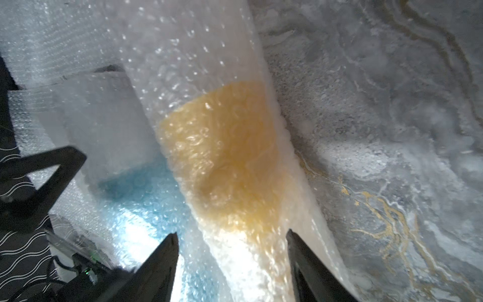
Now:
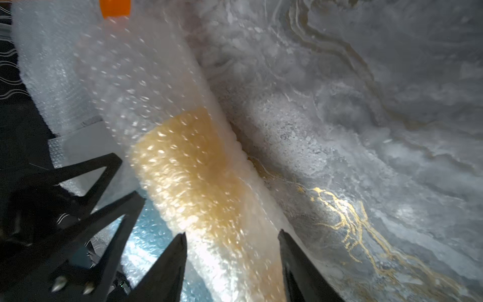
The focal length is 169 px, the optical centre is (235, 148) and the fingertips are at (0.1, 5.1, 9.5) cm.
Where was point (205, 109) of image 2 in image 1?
[262, 83]
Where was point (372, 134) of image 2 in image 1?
[451, 142]
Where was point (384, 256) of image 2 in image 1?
[425, 271]
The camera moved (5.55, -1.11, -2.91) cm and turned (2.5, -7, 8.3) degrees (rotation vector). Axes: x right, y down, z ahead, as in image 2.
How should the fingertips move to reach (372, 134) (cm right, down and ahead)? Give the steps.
In image 1: (451, 142)
Lens distortion: small
Without the rotation = (451, 142) rotated by (-2.5, 7, -8.3) degrees = (511, 110)
Shift in x = 511 - 372 = 139 px
Pixels from centre = 511 - 235 = 276 px
Depth = (focal length * move right - pixels from centre * move ahead) / shift = (169 * 5.55 - 276 * (-2.91)) / 139 = (937.95 - (-803.16)) / 139 = 1741.11 / 139 = 12.5 cm
Right of the camera = (x - centre x) * depth / focal length = (372 - 235) * 12.5 / 169 = 10.1 cm
Down from the camera = (y - centre y) * depth / focal length = (134 - 148) * 12.5 / 169 = -1.0 cm
Offset = (right, down, depth) - fingertips = (10.1, -1.0, 12.5) - (0.1, 5.1, 9.5) = (10.0, -6.1, 3.0) cm
Between the fingers? no
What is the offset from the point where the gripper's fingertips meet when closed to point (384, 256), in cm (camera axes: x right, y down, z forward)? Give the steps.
In image 1: (425, 271)
Lens distortion: small
Without the rotation = (425, 271) rotated by (-2.5, 7, -8.3) degrees = (509, 269)
Shift in x = 509 - 384 = 125 px
Pixels from centre = 509 - 235 = 274 px
Depth = (focal length * move right - pixels from centre * move ahead) / shift = (169 * 5.55 - 274 * (-2.91)) / 125 = (937.95 - (-797.34)) / 125 = 1735.29 / 125 = 13.9 cm
Right of the camera ~ 12.2 cm
Down from the camera ~ 8.3 cm
Offset = (right, down, depth) - fingertips = (12.2, 8.3, 13.9) - (0.1, 5.1, 9.5) = (12.1, 3.2, 4.4) cm
Between the fingers? no
